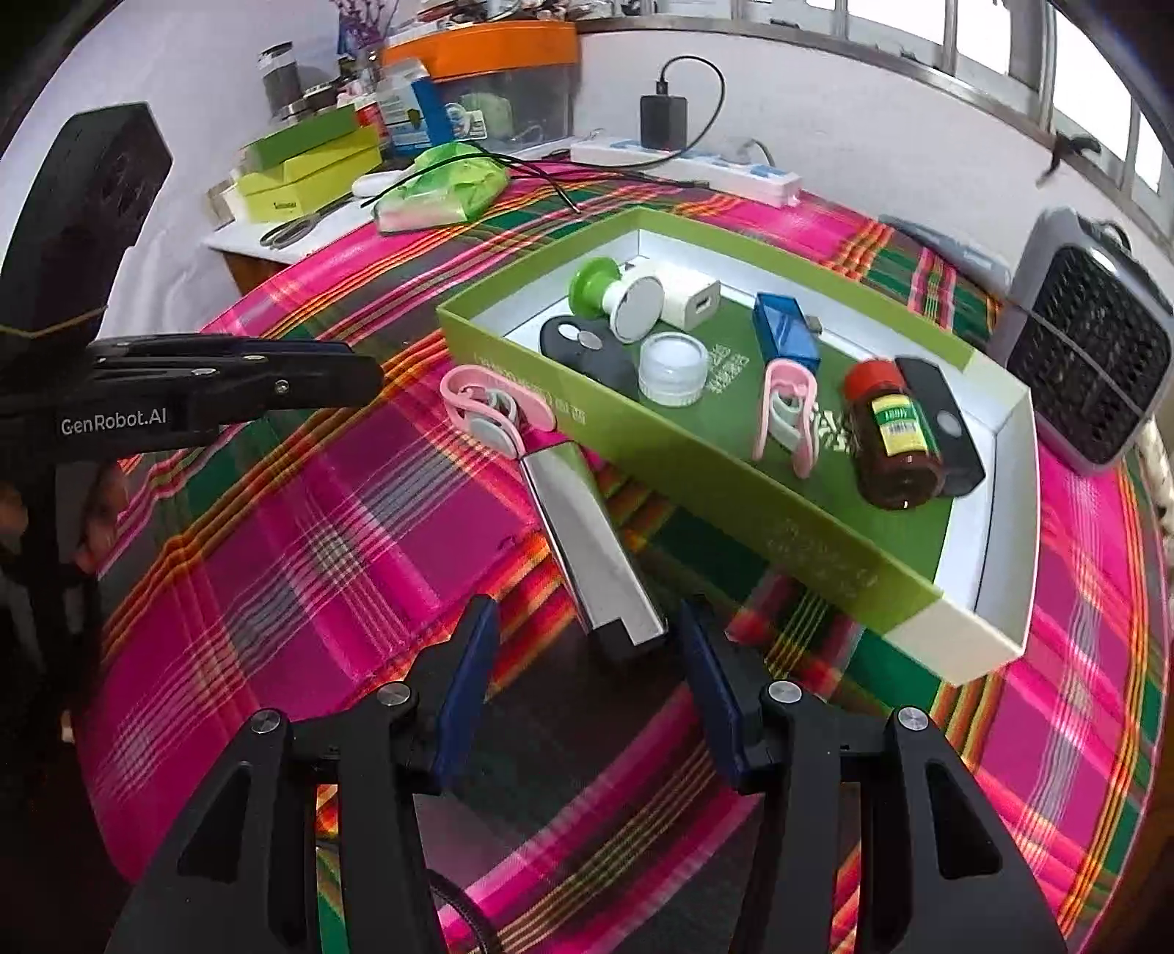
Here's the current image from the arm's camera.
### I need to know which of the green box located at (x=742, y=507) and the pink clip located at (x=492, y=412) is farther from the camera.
pink clip

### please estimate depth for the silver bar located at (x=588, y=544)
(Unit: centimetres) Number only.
13

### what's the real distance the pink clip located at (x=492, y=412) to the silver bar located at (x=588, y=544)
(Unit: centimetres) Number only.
6

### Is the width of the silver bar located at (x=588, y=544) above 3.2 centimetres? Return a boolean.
false

